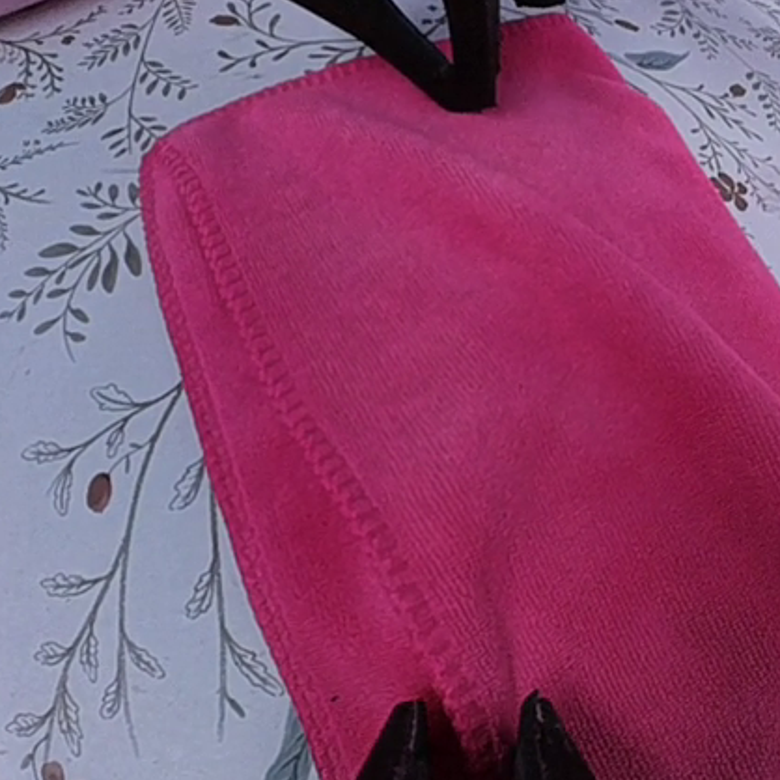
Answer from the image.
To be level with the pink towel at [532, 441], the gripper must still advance 4.2 cm.
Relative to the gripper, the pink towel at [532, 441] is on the right.
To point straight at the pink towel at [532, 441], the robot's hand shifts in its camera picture up.
